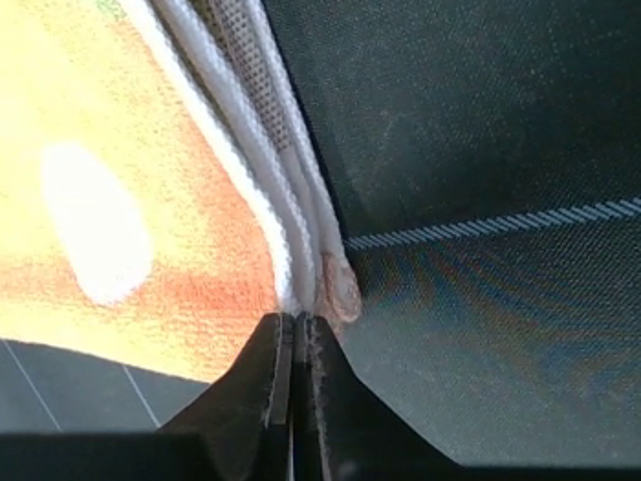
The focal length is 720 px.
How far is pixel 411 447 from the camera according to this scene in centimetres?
8.4

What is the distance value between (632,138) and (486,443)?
8.1cm

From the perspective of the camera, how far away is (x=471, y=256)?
0.138 metres

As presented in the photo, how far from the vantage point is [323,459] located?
0.077 m

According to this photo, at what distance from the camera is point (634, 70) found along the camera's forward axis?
0.103 meters

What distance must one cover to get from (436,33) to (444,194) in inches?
1.19

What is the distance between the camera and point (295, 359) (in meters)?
0.118

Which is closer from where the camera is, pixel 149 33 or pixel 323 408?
pixel 323 408

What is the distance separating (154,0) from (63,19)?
0.025 metres

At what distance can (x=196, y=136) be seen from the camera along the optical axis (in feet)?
0.460

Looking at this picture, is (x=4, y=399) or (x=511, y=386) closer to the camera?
(x=511, y=386)

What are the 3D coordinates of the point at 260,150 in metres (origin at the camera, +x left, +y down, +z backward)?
(0.012, -0.017, -0.139)

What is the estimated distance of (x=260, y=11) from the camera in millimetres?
137

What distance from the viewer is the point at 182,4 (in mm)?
130

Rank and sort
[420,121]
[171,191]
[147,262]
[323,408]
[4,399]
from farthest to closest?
[4,399]
[147,262]
[171,191]
[420,121]
[323,408]

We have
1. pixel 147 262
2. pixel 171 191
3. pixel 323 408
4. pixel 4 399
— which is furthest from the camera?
pixel 4 399

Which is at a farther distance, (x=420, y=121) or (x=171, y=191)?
(x=171, y=191)

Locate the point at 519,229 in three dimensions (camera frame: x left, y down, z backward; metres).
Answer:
(-0.035, -0.002, -0.128)

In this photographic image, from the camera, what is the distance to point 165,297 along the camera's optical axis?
177 millimetres

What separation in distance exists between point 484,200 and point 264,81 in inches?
1.89

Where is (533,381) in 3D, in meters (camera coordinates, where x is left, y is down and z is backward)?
(-0.043, 0.028, -0.143)

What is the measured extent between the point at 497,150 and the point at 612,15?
0.097ft
